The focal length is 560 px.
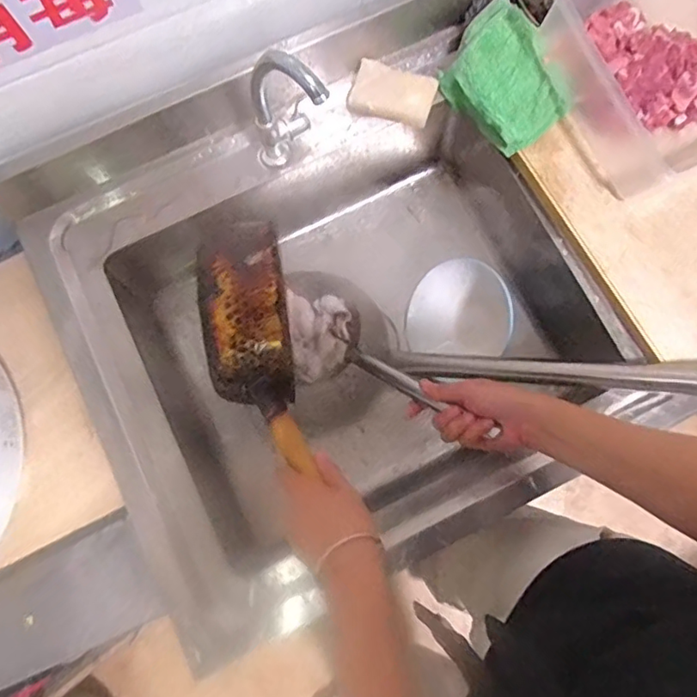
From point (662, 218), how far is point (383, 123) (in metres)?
0.359

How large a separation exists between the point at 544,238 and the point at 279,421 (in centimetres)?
39.8

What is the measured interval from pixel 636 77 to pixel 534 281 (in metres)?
0.262

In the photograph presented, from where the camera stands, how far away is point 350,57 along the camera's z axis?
728 millimetres

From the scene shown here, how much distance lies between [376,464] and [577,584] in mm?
350

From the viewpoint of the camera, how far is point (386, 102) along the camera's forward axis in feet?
2.302

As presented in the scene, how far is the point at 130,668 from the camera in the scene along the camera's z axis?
4.268 feet

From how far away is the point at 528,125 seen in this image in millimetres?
652

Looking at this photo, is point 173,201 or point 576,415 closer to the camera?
point 576,415

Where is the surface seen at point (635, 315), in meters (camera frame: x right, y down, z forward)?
(0.327, -0.037, 0.636)

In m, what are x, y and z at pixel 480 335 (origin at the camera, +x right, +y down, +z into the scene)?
(0.188, -0.019, 0.791)

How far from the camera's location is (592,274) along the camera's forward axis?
0.648 metres

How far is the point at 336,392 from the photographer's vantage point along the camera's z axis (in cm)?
78.8

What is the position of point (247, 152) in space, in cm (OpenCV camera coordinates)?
(-12.6, -24.7, 69.8)

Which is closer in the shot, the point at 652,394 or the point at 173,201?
the point at 652,394

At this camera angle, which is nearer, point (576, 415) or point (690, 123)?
point (576, 415)

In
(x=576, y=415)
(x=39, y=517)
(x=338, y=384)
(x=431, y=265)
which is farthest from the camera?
(x=431, y=265)

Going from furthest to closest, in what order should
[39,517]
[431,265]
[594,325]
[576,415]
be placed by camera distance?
[431,265] → [594,325] → [39,517] → [576,415]

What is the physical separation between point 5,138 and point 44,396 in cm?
30.7

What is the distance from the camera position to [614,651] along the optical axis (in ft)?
1.282

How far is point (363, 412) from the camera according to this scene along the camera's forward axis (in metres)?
0.804

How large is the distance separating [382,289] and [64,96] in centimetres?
49.5

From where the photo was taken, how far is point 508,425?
1.794 ft
